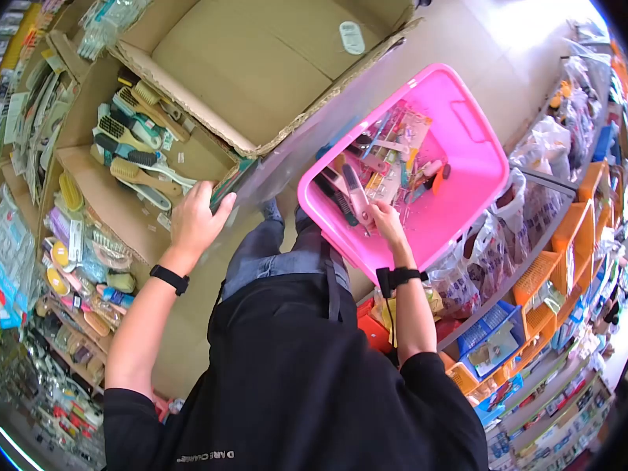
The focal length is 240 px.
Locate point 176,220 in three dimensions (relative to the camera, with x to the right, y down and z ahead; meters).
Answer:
(-0.232, -0.025, 0.360)

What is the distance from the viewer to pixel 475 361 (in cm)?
81.3

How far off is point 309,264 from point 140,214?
0.43m

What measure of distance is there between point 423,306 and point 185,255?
0.43 meters

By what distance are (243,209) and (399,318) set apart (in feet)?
2.56

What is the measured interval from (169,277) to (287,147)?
35.1 centimetres

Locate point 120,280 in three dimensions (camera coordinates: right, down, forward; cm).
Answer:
(-55.7, 13.3, 52.4)

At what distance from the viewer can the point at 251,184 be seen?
0.51m

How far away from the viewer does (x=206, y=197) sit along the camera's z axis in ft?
1.17

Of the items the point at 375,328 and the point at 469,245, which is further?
the point at 375,328

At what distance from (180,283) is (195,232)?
0.09 meters

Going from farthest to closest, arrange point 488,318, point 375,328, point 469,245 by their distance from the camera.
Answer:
point 375,328
point 469,245
point 488,318

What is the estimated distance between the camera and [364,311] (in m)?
1.20

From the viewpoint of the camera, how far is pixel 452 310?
3.921 feet

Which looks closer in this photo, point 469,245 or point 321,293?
point 321,293

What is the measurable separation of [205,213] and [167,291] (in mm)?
140

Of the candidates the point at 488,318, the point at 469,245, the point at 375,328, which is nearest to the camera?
the point at 488,318

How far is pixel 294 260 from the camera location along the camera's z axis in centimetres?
57.3

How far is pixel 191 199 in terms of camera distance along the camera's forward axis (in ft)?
1.16

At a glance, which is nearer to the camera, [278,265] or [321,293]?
[321,293]

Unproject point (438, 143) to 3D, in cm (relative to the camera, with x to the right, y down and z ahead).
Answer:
(45.8, -33.3, 75.2)

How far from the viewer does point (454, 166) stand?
75.3 cm

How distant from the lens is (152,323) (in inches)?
10.25
